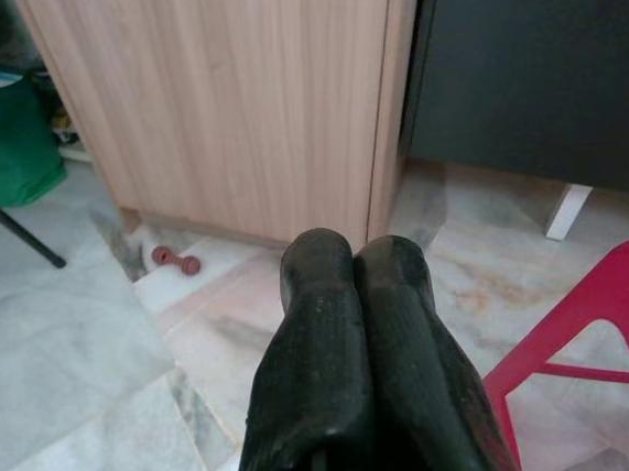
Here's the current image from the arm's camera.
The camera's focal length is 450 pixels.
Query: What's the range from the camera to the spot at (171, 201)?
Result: 0.917 m.
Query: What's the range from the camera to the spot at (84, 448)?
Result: 0.700 m.
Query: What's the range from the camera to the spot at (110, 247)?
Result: 1.008 m.
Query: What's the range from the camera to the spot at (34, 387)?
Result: 0.775 m.
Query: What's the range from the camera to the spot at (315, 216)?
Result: 0.821 m.
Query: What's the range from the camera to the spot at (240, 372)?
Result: 0.792 m.
